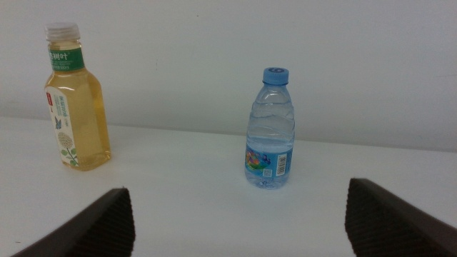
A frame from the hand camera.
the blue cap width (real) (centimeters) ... 3.2
